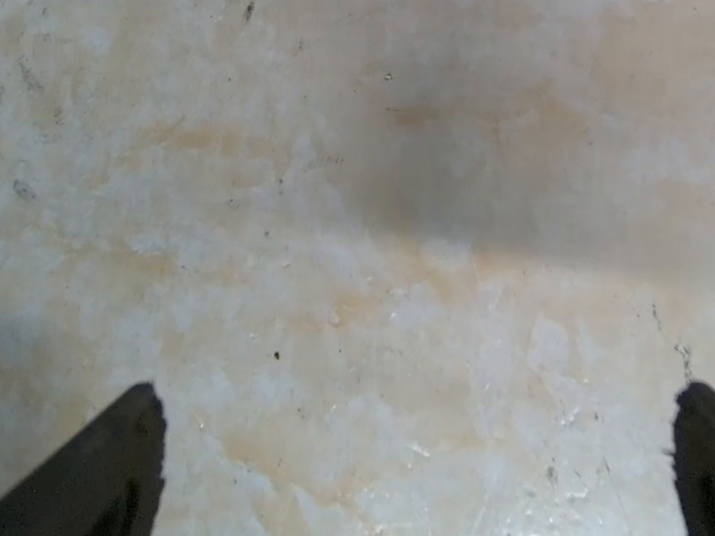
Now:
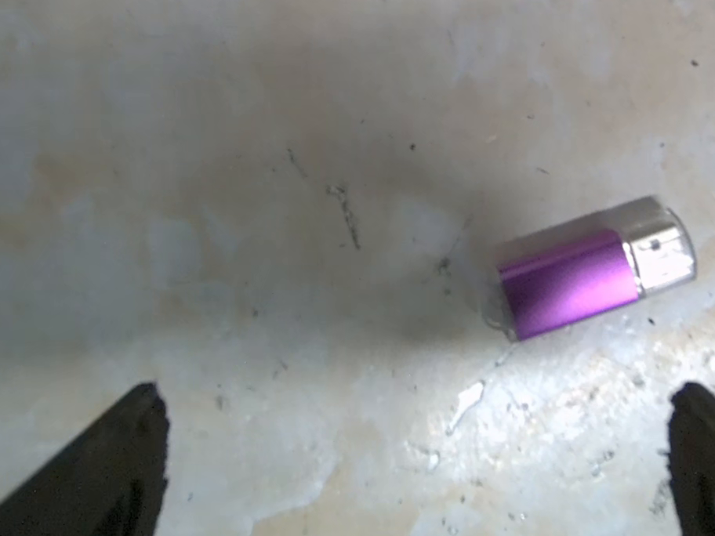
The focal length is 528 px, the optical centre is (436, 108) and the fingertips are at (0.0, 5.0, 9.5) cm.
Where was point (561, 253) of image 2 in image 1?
out of view
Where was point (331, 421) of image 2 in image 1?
[633, 530]
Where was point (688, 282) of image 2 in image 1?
out of view
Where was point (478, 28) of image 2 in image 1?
out of view
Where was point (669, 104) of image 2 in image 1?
out of view
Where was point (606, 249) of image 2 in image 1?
out of view
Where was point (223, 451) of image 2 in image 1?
[540, 513]
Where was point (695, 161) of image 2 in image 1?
out of view
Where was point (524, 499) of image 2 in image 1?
out of view
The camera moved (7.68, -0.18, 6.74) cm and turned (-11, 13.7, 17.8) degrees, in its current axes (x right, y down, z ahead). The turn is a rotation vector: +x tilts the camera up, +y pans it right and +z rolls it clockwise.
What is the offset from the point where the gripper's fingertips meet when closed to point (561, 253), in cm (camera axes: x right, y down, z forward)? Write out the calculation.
Match in image 1: out of view, so can't triangulate
Depth by eye ≈ 12.9 cm
Right of the camera ≈ 3.1 cm
Down from the camera ≈ 3.3 cm
Offset = (right, down, depth) - fingertips = (3.1, 3.3, 12.9) - (0.0, 5.0, 9.5) = (3.1, -1.7, 3.4) cm
Between the fingers? no
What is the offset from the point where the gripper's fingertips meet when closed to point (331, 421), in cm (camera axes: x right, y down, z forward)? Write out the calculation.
Match in image 1: (633, 530)
Lens distortion: small
Corrected for the turn = (633, 530) rotated by (11, -13.7, -17.8) degrees = (570, 317)
Disparity in x = 570 - 331 = 239 px
Pixels from centre = 570 - 436 = 134 px
Depth = (focal length * move right - pixels from centre * move ahead) / disparity = (528 * 7.68 - 134 * 6.74) / 239 = (4055.04 - 903.16) / 239 = 3151.88 / 239 = 13.2 cm
Right of the camera ≈ -2.6 cm
Down from the camera ≈ 7.4 cm
Offset = (right, down, depth) - fingertips = (-2.6, 7.4, 13.2) - (0.0, 5.0, 9.5) = (-2.6, 2.4, 3.7) cm
Between the fingers? no
